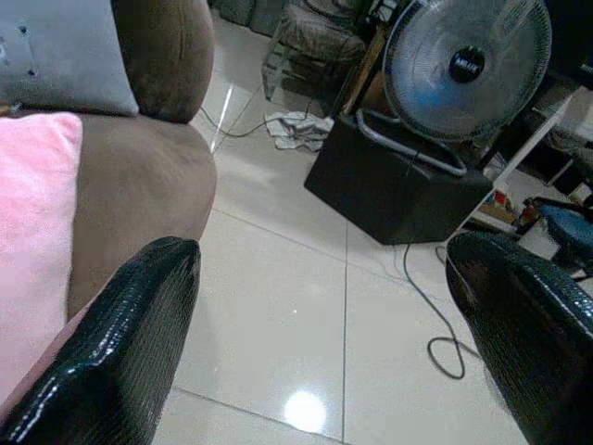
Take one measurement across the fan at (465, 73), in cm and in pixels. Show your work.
Actual size ≈ 46.7 cm
Edge pixels: (388, 41), (527, 100)
Size in the image = √((527 − 388)² + (100 − 41)²) = 151 px
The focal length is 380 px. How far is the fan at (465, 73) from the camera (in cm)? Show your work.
Depth = focal length × actual size / size in the image = 380 × 46.7 / 151 = 117.5 cm
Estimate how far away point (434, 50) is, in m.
1.122
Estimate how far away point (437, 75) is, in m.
1.149
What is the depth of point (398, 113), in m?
1.246
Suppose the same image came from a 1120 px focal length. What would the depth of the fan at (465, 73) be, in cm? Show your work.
Depth = focal length × actual size / size in the image = 1120 × 46.7 / 151 = 346.4 cm
